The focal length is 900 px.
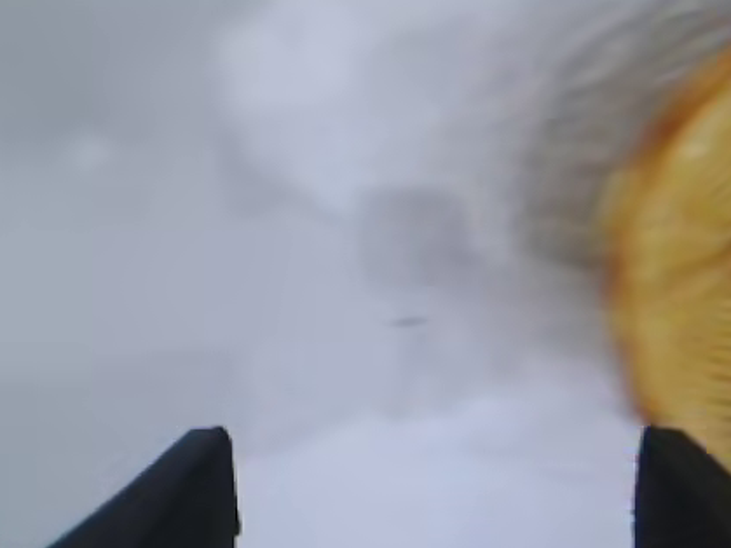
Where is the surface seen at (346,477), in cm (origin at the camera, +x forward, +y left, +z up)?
(23.3, 0.5, -5.2)

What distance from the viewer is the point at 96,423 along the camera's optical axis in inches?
8.68

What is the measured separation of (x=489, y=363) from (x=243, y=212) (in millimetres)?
73

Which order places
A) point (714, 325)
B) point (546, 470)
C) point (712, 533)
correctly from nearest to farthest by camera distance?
1. point (712, 533)
2. point (714, 325)
3. point (546, 470)

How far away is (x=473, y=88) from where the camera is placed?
0.691 ft

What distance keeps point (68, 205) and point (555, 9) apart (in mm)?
119

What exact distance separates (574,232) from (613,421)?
5.4 centimetres

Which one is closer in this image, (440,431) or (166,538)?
(166,538)

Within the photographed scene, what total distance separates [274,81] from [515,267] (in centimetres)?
7.3

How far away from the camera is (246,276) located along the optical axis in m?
0.215

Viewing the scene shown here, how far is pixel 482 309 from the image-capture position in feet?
0.738

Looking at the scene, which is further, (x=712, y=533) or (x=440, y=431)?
(x=440, y=431)

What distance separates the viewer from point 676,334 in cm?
20.4

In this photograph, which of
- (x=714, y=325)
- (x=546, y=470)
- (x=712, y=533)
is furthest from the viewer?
(x=546, y=470)

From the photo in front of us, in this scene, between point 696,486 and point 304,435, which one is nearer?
point 696,486

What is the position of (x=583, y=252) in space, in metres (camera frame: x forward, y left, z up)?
(0.224, -0.055, 0.006)

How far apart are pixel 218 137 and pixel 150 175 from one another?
1.7cm

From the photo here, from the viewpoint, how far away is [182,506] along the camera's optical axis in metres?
0.101

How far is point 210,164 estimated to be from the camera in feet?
0.680

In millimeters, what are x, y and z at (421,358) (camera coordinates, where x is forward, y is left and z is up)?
(226, -14, -21)

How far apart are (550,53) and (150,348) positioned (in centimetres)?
11.7

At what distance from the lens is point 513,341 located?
22.8 centimetres

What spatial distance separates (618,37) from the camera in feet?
0.692
